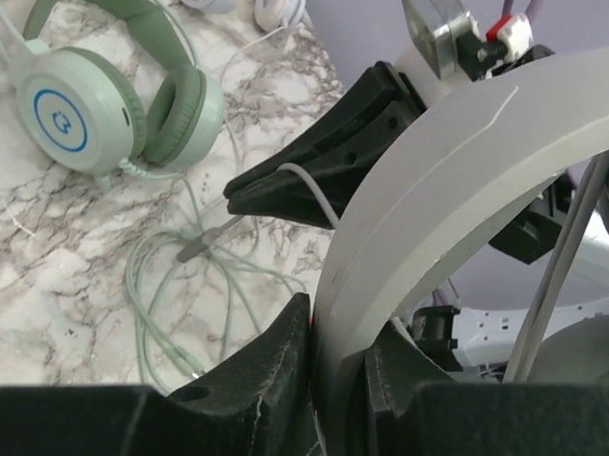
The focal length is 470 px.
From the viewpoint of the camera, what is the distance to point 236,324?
21.02 inches

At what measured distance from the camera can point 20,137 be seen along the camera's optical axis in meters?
0.43

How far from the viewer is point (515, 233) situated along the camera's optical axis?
0.36 metres

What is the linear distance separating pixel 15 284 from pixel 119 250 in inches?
3.53

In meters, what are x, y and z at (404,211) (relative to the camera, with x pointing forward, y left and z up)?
(0.091, -0.020, 0.003)

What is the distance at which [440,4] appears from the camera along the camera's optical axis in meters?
0.25

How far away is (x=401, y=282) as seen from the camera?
91mm

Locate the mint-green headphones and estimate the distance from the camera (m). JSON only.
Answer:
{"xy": [104, 98], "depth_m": 0.383}

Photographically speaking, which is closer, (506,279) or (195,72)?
(195,72)

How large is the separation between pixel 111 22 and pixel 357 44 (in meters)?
0.42

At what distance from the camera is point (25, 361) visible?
0.39m

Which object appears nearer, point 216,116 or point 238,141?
point 216,116

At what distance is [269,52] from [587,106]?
2.229 feet

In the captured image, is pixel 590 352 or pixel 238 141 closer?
pixel 590 352

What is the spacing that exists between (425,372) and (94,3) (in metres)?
0.56

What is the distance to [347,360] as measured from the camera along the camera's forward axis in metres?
0.10

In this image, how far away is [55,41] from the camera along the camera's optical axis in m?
0.48

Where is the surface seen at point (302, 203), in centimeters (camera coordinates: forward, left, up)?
(31.1, 0.0, 1.6)
